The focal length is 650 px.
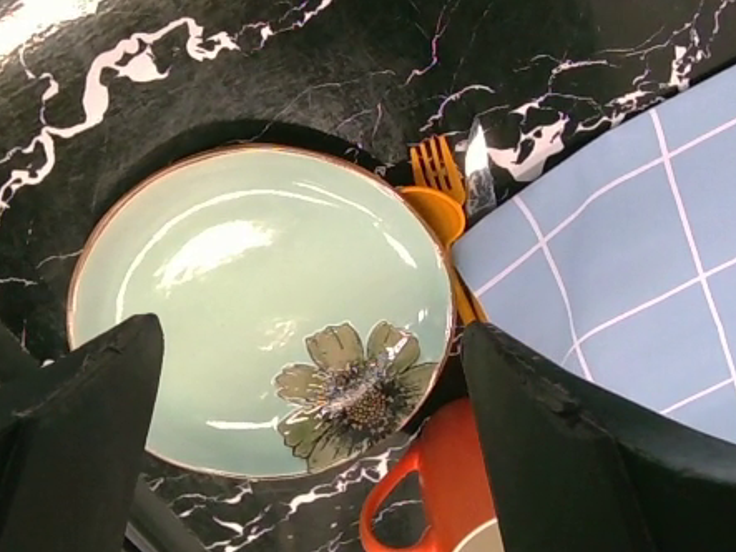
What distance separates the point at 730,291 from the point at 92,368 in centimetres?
38.8

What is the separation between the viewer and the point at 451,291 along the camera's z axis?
339 mm

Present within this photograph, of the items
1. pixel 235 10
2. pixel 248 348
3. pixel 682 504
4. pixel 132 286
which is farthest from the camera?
pixel 248 348

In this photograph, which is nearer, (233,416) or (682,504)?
(682,504)

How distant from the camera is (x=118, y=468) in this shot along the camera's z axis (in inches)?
4.65

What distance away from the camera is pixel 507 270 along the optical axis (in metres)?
0.34

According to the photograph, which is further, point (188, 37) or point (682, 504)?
point (188, 37)

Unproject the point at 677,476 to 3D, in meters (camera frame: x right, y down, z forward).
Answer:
(0.031, 0.020, 0.068)

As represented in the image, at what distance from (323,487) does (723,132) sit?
309mm

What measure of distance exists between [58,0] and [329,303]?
0.645ft

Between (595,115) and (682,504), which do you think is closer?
(682,504)

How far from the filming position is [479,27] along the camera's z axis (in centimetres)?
30.8

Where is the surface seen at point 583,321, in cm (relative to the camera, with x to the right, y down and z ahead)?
(12.6, 2.7, 39.0)

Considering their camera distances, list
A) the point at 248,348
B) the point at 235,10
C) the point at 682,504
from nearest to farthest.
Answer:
the point at 682,504 → the point at 235,10 → the point at 248,348

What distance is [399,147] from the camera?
327 millimetres

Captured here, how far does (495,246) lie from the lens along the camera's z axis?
0.34 metres

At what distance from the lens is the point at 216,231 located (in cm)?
32.0

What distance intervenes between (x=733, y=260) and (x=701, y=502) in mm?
370

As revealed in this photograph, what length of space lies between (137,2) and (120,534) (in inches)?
9.44

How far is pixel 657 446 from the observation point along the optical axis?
0.08 meters

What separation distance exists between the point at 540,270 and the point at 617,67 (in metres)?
0.11

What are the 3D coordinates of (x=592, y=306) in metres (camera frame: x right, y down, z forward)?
(0.129, 0.018, 0.385)

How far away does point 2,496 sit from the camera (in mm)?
75
